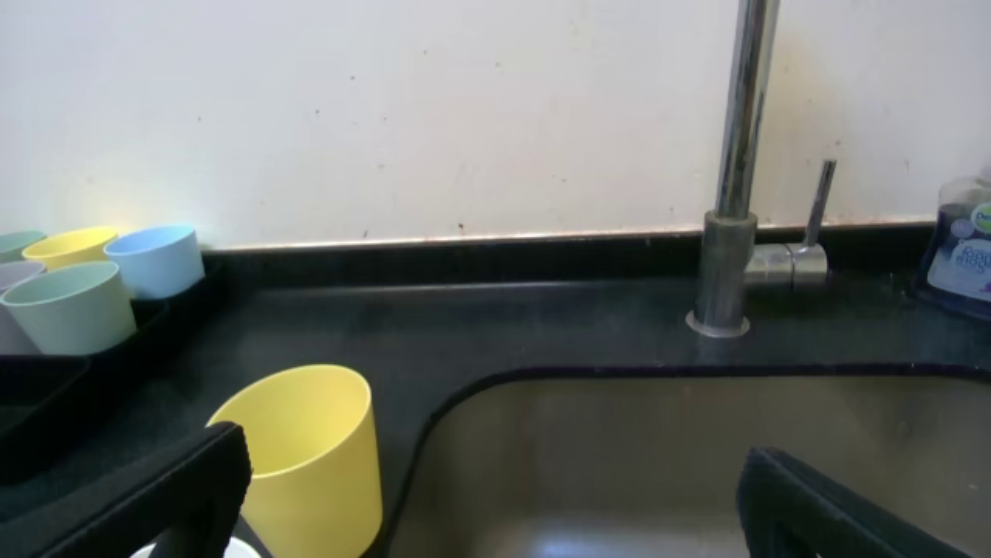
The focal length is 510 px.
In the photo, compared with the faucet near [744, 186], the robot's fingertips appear lower.
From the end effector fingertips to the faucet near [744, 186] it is 14 inches.
